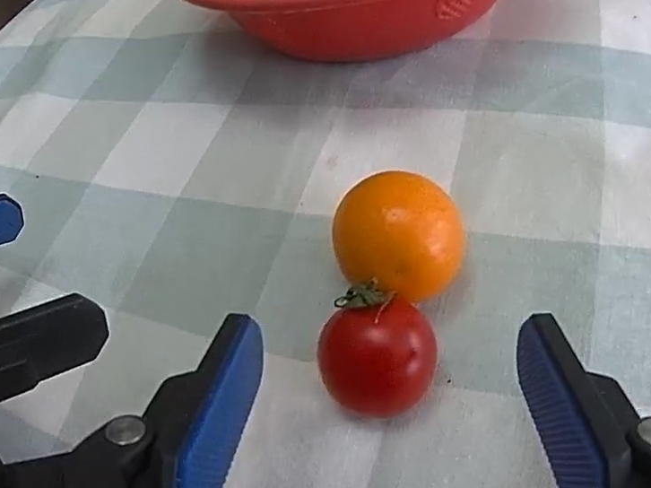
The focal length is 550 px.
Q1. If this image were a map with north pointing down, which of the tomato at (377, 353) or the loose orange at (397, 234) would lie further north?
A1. The tomato.

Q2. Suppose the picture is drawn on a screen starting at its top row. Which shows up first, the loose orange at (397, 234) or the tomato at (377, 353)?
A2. The loose orange.

